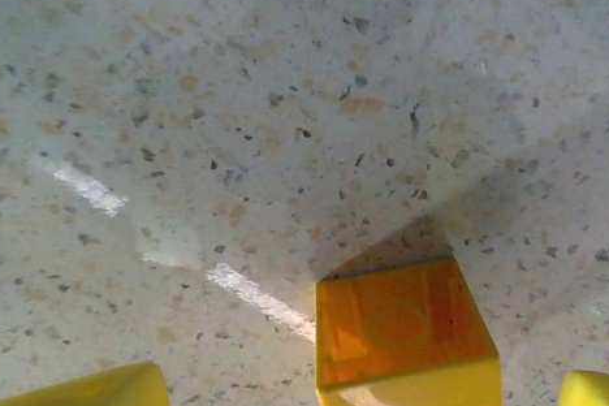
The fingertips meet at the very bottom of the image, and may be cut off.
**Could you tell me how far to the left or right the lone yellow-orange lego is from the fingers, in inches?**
right 0.3

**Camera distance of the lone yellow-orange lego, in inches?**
3.4

